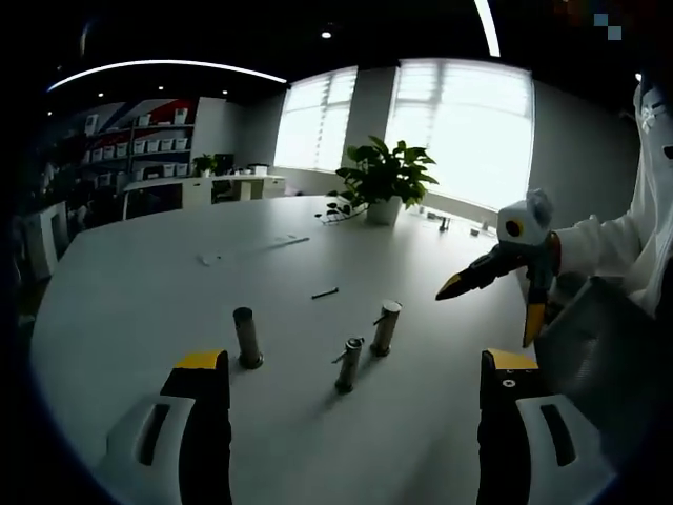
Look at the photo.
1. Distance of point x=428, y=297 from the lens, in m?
About 0.395 m.
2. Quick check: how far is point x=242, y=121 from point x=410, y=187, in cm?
About 559.9 cm.
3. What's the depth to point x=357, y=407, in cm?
About 17.4 cm.
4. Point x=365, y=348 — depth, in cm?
About 25.2 cm.
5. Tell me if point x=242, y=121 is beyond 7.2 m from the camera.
No.
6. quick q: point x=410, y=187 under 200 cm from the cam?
Yes.
